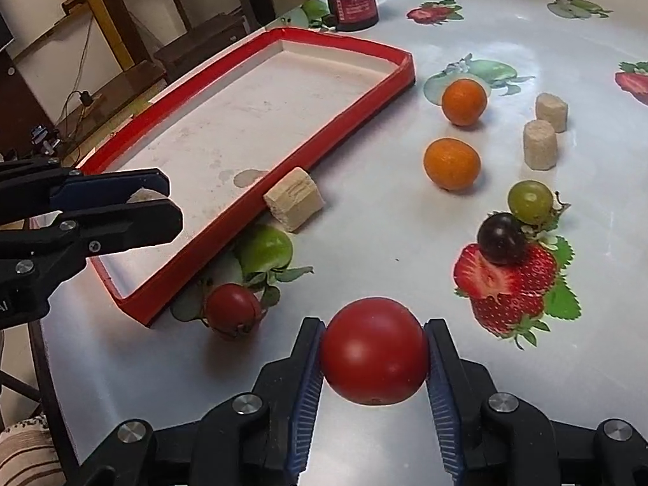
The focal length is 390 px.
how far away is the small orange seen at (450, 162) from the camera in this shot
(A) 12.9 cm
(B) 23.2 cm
(B)
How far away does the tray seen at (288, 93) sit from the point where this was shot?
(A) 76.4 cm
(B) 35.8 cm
(B)
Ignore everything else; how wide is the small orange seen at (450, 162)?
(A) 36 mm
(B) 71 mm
(A)
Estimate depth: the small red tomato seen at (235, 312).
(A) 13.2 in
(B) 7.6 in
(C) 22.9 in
(B)
